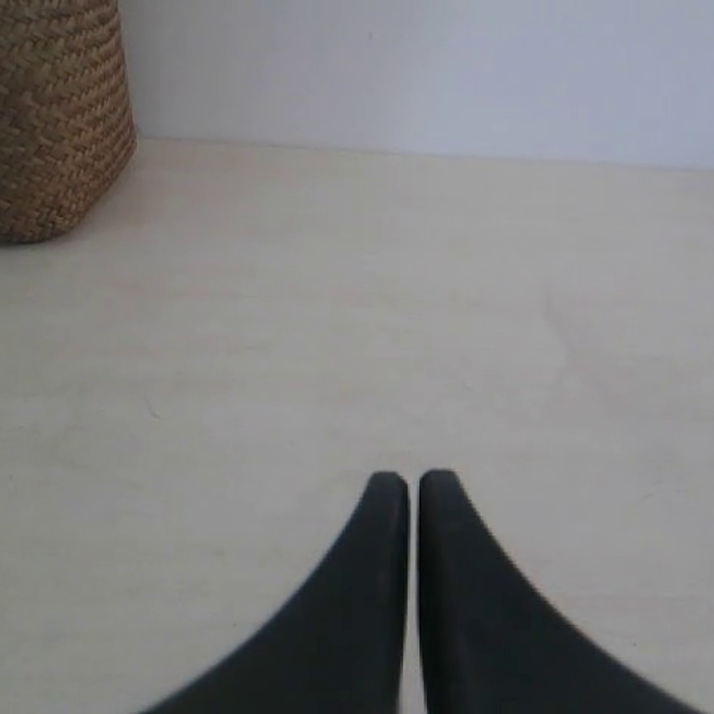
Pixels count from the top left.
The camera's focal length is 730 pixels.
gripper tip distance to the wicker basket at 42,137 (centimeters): 43.8
